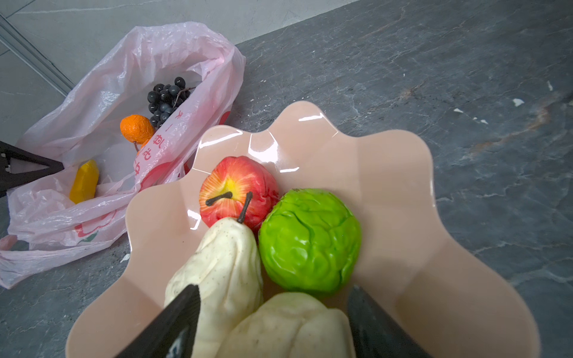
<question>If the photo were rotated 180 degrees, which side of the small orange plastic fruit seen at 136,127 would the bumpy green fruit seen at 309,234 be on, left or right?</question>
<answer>left</answer>
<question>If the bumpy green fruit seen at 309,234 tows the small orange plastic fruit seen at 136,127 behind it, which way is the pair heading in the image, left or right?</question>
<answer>right</answer>
